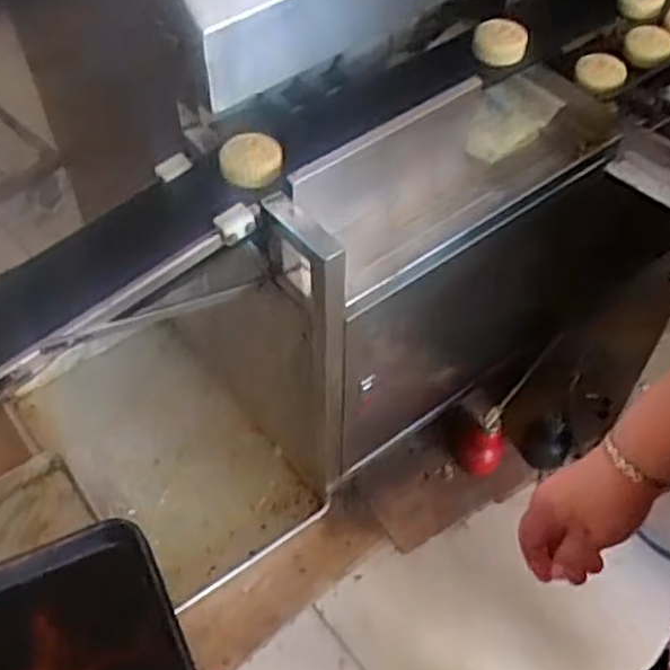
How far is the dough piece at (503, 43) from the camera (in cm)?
109.4
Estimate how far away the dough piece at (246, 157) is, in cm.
92.7
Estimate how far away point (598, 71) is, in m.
1.121
